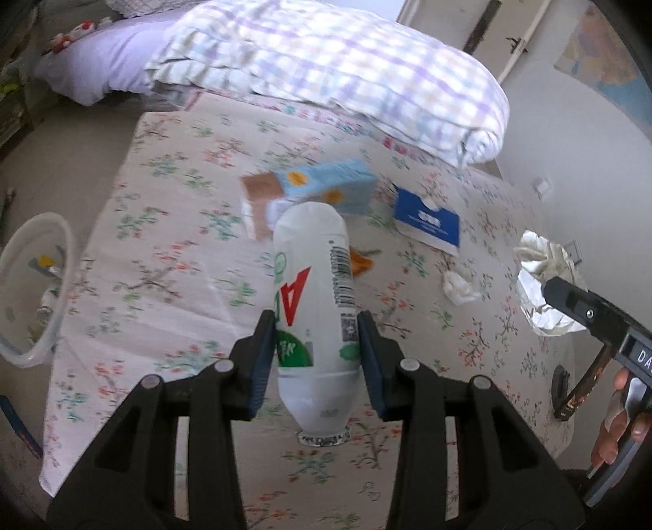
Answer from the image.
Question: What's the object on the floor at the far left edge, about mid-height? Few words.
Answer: a white trash bin

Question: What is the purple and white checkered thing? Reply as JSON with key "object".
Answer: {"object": "folded blanket"}

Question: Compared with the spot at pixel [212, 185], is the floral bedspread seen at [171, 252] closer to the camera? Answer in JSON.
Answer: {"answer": true}

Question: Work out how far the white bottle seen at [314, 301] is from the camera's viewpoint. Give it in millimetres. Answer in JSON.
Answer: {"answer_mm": 102}

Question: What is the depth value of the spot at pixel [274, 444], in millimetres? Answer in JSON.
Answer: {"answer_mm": 140}

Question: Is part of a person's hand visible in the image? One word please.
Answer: Yes

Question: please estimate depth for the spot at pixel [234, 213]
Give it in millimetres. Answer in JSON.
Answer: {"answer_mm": 226}

